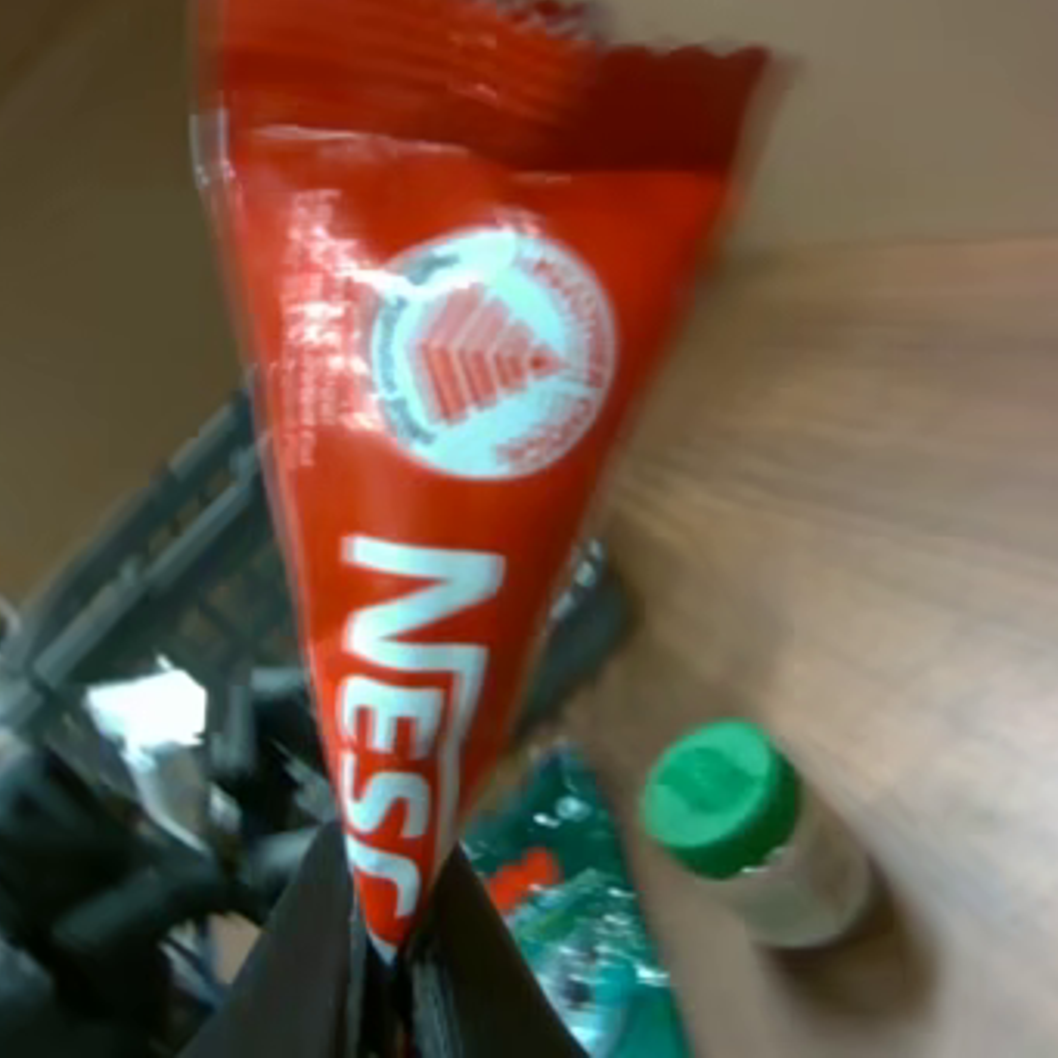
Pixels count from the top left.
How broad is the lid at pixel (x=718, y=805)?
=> Just about 2.6 inches.
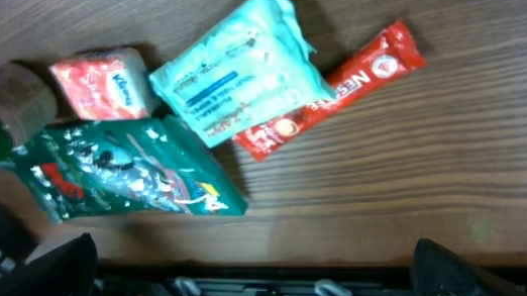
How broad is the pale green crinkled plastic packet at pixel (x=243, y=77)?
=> Just about 2.9 inches.
